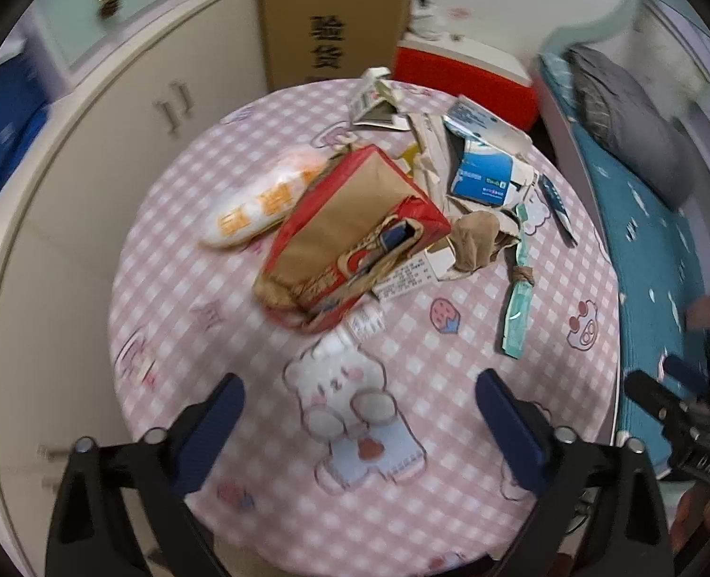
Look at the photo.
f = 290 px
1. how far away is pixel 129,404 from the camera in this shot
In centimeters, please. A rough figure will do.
Approx. 19 centimeters.
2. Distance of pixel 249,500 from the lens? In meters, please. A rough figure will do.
Approx. 0.18 meters.
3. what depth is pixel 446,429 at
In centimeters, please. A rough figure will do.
Approx. 22 centimeters.
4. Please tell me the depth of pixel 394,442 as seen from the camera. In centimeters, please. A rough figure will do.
Approx. 21 centimeters.
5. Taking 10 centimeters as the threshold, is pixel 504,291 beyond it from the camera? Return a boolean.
True
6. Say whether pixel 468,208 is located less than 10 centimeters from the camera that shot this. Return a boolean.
False
